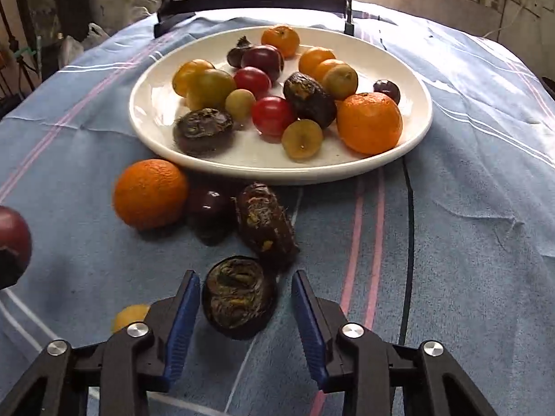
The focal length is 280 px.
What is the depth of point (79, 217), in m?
0.175
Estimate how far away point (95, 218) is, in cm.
17.3
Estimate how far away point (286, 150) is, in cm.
17.6
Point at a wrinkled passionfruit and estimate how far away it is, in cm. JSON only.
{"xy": [238, 302], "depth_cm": 11.4}
